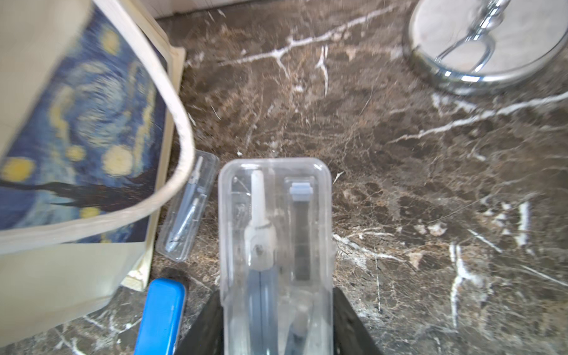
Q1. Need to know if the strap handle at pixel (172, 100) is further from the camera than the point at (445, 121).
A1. nope

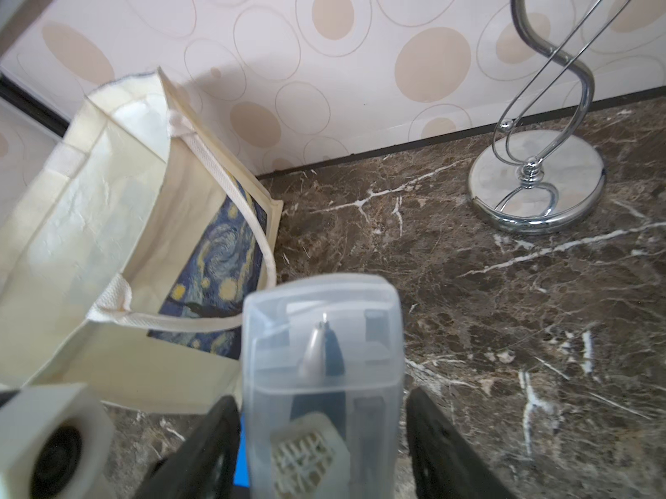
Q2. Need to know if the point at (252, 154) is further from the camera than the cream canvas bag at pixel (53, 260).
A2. yep

